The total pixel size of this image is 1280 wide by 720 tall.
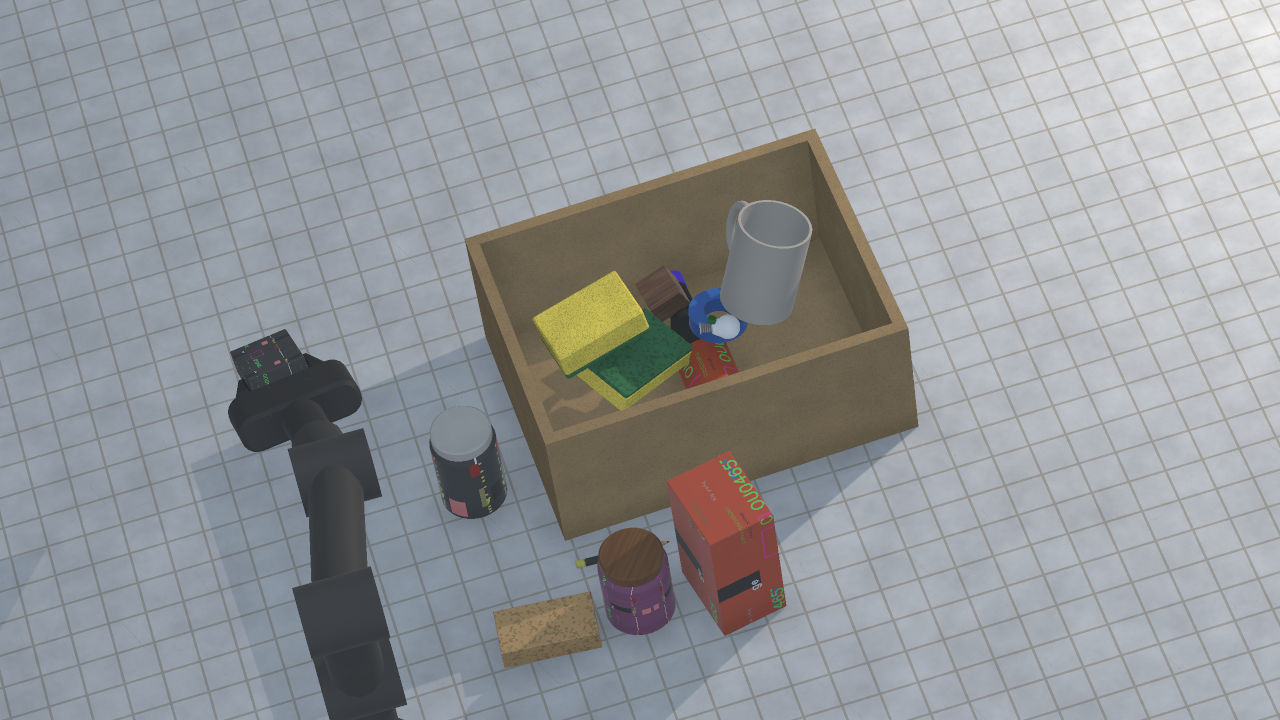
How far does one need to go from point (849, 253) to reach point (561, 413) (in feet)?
1.179

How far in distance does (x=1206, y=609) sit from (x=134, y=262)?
1295mm

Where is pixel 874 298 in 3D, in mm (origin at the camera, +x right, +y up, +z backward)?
(249, 65, -4992)

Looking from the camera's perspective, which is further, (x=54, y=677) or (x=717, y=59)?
(x=717, y=59)

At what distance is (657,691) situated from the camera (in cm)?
488.0

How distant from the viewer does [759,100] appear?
5.368 meters

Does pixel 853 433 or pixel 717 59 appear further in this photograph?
pixel 717 59

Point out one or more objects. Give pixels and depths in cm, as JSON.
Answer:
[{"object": "jar", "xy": [467, 462], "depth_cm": 496.4}]

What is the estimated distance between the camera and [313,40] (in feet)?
18.046

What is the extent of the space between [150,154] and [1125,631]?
1.307 m

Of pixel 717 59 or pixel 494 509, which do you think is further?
pixel 717 59

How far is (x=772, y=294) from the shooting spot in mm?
5016

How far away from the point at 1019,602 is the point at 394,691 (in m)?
0.676

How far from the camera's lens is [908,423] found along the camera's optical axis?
5.046 metres

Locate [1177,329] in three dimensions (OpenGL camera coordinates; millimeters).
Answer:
(582, 33, -5099)

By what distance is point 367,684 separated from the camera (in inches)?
183.85

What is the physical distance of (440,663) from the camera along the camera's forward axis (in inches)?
194.15

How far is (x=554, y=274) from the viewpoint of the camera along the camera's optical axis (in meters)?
5.134
